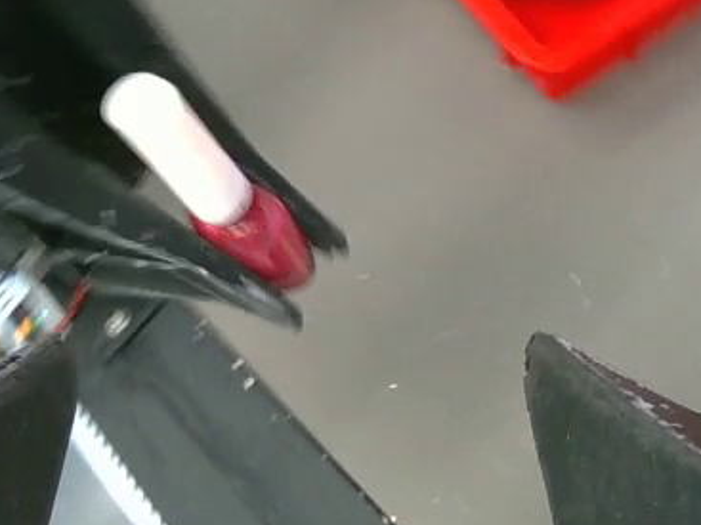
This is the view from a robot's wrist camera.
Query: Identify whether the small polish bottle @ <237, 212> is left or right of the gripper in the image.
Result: left
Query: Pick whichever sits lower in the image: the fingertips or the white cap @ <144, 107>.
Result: the fingertips
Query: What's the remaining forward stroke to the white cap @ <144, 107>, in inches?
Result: 2.7
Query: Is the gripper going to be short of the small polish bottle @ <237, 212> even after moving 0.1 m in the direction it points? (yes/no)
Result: no
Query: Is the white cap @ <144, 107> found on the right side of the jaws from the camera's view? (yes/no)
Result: no
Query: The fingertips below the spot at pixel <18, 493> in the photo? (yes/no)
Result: no
